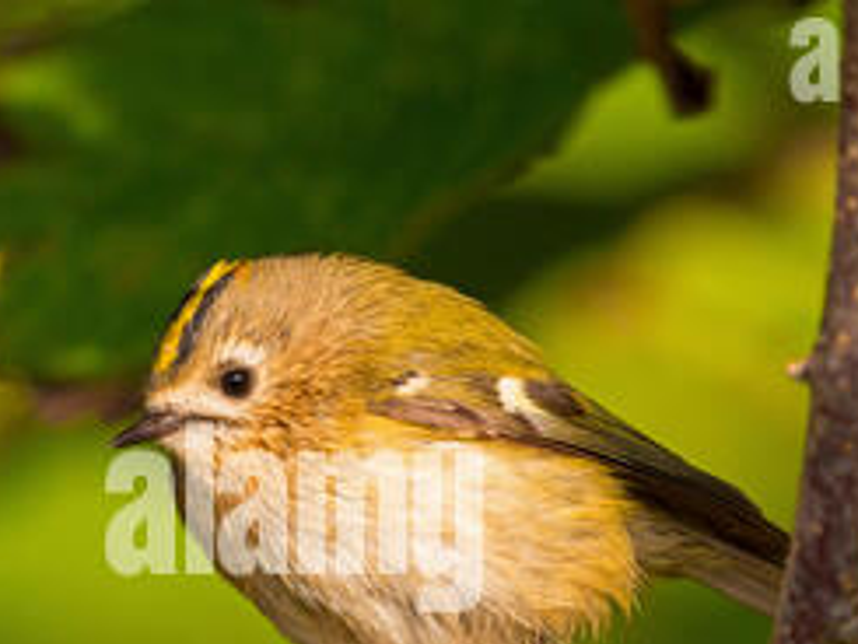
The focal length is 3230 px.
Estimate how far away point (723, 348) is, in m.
0.379
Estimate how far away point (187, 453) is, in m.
0.362
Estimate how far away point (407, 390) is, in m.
0.358
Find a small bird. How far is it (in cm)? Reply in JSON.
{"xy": [365, 460], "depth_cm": 35.0}
